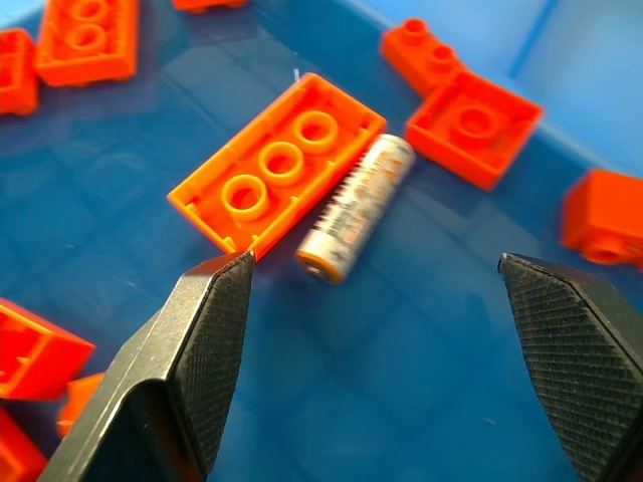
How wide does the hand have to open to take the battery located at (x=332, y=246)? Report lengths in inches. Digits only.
0.6
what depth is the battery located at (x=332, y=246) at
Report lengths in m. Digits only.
0.113
